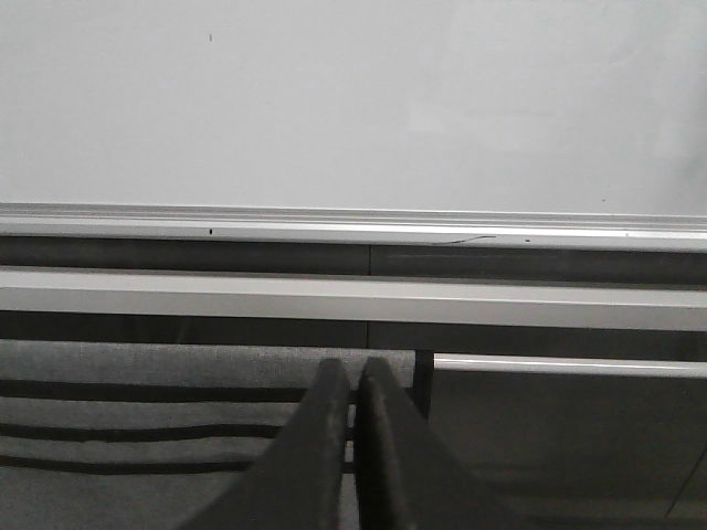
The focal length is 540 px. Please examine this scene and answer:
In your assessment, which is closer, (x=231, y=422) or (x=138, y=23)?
(x=138, y=23)

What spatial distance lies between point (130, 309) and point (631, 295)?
284 mm

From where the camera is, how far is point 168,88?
0.810 ft

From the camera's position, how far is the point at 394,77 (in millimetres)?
239

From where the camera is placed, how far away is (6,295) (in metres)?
0.32

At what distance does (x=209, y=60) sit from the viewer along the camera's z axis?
0.24 m

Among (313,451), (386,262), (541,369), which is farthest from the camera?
(541,369)

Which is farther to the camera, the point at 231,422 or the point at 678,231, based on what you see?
the point at 231,422

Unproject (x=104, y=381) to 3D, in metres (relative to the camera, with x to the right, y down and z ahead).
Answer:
(-0.161, 0.090, 0.355)

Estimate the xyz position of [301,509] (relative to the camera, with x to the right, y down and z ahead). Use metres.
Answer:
(-0.006, 0.031, 0.064)

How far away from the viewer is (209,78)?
0.24 m

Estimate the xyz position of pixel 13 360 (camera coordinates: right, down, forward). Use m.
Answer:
(-0.217, 0.075, 0.351)

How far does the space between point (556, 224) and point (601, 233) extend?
0.074ft

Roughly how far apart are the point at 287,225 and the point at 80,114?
0.359ft

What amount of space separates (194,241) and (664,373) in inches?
11.48

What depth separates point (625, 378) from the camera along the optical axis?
34.8cm

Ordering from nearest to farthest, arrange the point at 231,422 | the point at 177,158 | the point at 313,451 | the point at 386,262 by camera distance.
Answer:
the point at 313,451 < the point at 177,158 < the point at 386,262 < the point at 231,422

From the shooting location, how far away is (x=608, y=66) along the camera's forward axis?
23.2cm

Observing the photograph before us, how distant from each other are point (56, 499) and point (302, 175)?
360 mm

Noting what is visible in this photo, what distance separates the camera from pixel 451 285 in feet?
1.02

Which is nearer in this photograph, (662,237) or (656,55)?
(656,55)

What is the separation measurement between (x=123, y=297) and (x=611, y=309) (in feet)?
0.90

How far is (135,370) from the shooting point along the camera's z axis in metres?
0.35
